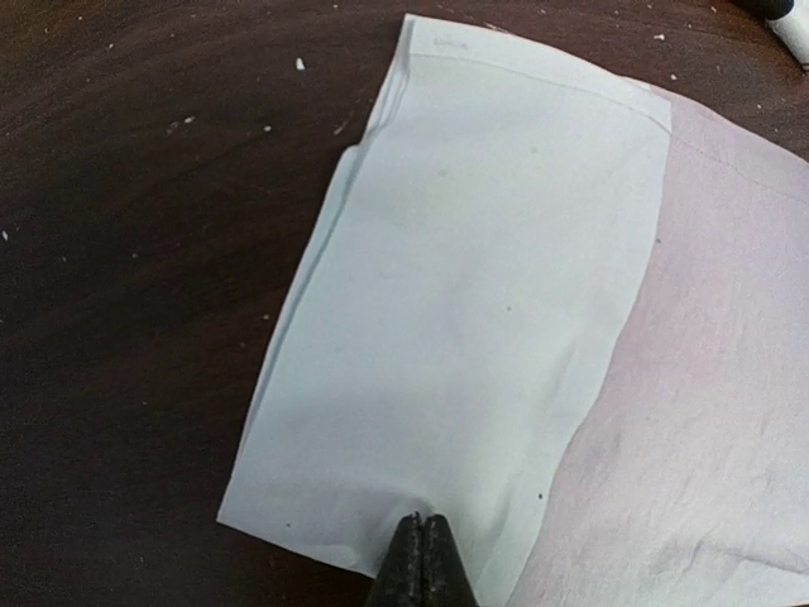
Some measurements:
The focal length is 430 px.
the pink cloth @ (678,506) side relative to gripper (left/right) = right
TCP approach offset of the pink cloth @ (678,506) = 0.7 centimetres
